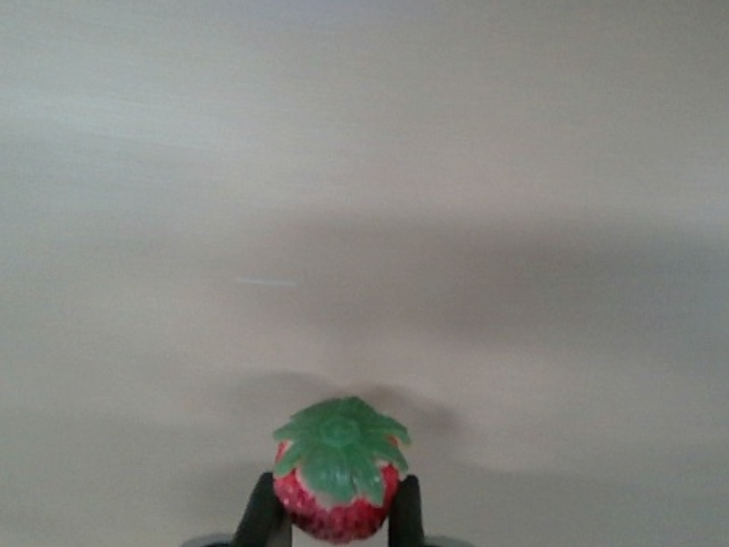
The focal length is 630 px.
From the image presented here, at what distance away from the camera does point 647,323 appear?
0.163 m

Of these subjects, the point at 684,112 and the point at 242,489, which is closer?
the point at 684,112

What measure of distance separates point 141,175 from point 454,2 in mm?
92

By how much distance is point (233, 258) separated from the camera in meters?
0.168

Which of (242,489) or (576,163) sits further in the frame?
(242,489)

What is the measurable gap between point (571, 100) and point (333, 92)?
0.060 metres

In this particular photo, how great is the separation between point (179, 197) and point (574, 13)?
0.111 metres

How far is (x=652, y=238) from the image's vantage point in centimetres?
15.9

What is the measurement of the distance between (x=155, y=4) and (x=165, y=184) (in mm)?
45

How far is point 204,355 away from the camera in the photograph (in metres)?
0.173

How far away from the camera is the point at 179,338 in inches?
6.80

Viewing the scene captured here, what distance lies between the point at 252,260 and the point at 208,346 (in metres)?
0.027

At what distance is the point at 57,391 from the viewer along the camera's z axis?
0.584 feet

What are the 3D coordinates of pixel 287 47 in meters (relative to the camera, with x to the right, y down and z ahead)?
(-0.019, -0.057, 0.159)

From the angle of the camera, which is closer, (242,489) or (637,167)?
(637,167)

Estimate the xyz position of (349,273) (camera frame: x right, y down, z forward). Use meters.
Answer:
(-0.004, 0.000, 0.166)

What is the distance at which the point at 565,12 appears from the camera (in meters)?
0.152

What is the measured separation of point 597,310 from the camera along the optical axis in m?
0.163

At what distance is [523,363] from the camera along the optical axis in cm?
16.7

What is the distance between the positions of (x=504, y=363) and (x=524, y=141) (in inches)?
2.32

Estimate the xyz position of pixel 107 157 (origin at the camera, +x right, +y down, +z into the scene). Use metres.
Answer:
(-0.068, -0.031, 0.167)
